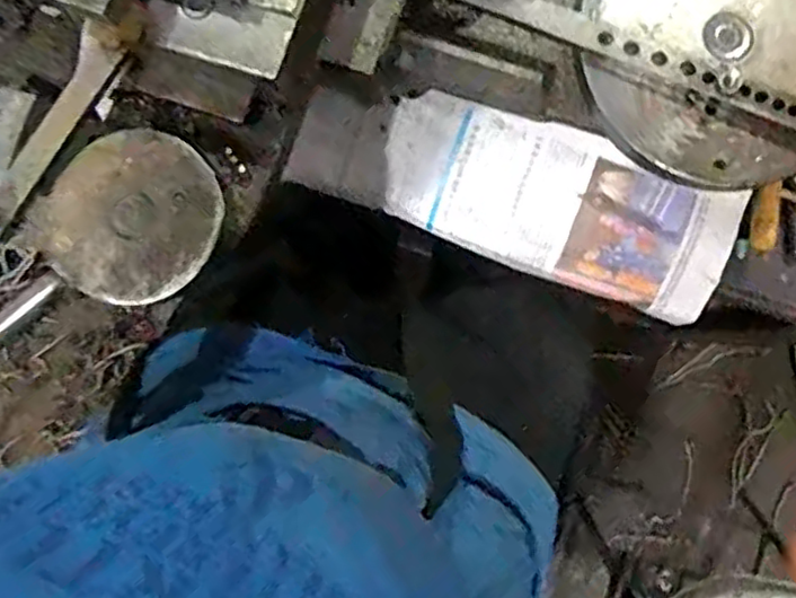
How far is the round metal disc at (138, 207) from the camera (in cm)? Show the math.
Opposite edges: (191, 145), (76, 290)
Actual span ≈ 10.7 cm
Span in pixels = sqrt((191 - 76)^2 + (290 - 145)^2) = 185 px
Focal length ≈ 730 px
Distance = focal length * actual span / span in pixels = 730 * 10.7 / 185 = 42.2 cm
